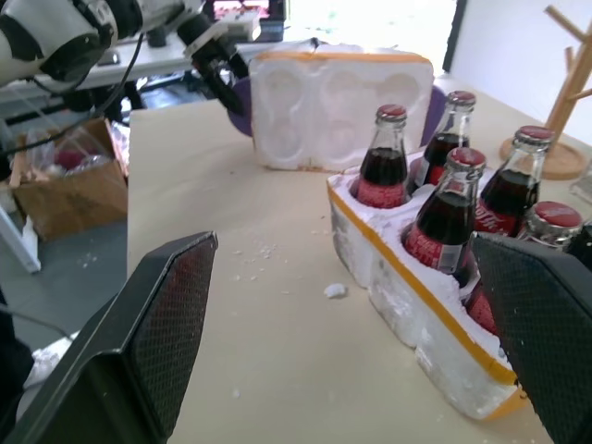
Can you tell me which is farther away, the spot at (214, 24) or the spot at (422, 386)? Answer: The spot at (214, 24)
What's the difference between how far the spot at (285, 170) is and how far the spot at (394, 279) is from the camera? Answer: 29 centimeters
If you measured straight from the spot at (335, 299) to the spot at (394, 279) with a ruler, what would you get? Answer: 10 centimeters
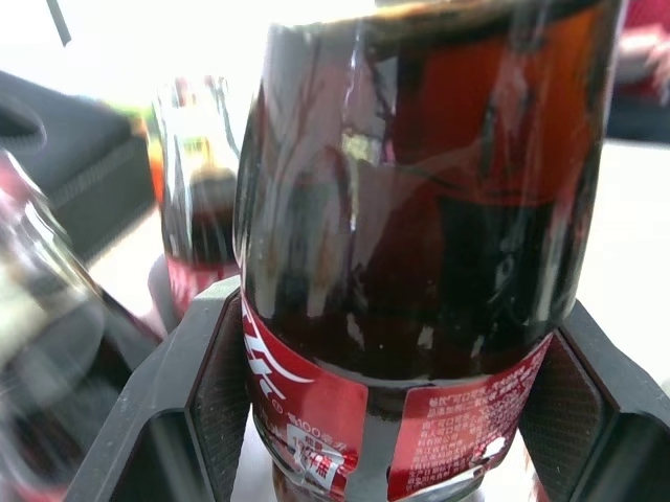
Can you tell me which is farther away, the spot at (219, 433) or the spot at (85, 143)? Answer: The spot at (85, 143)
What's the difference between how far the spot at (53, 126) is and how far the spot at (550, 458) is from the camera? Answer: 24 centimeters
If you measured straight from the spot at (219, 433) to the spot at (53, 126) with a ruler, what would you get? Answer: 34 centimeters
